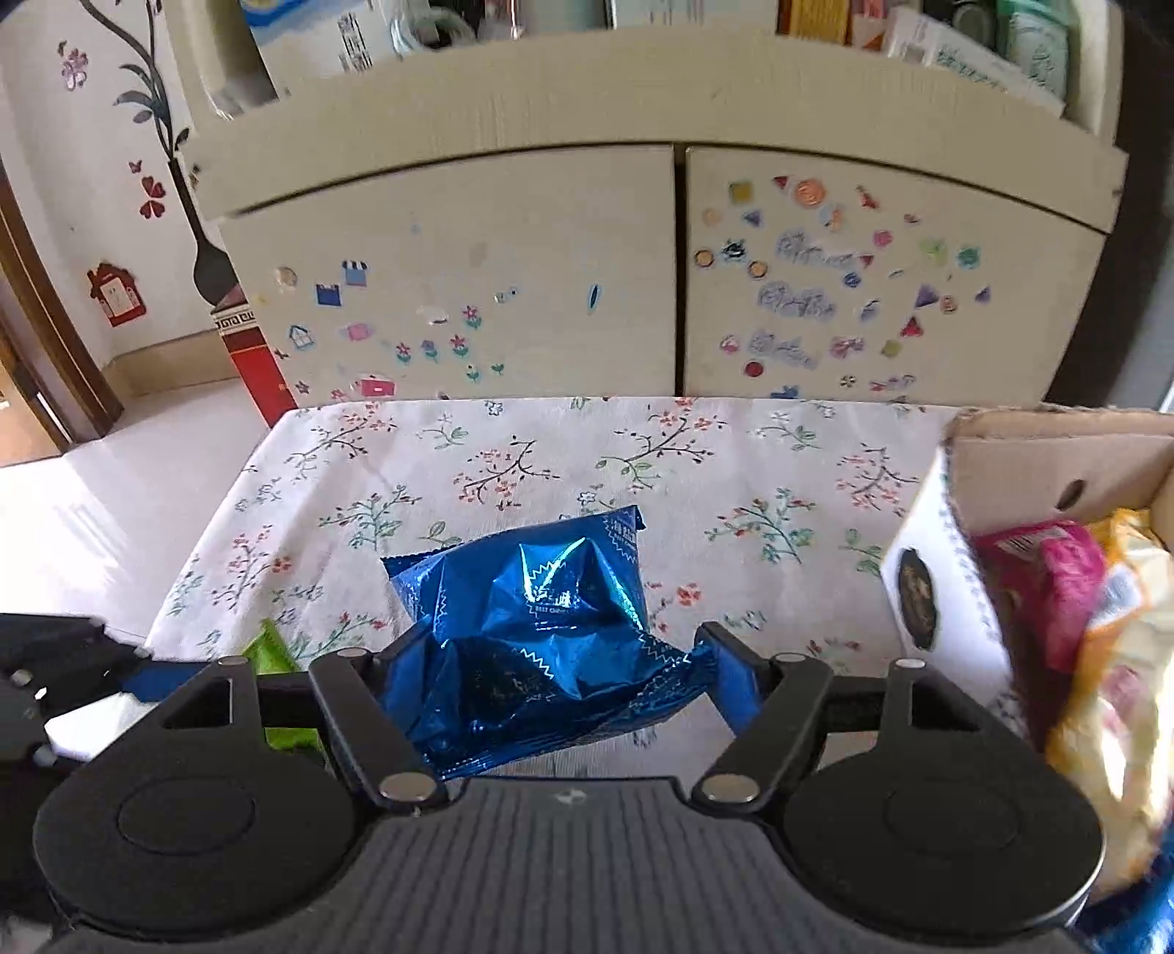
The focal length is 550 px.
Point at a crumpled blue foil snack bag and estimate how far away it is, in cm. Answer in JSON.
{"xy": [536, 610], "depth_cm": 13.0}
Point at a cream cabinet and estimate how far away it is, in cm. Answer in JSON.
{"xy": [661, 279], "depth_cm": 25.6}
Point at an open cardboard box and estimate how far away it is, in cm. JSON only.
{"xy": [1028, 470], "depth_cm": 15.8}
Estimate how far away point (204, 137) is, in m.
0.20
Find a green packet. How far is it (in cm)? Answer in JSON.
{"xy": [272, 654], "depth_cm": 18.1}
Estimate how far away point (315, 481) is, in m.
0.29
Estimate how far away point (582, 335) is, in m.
0.29
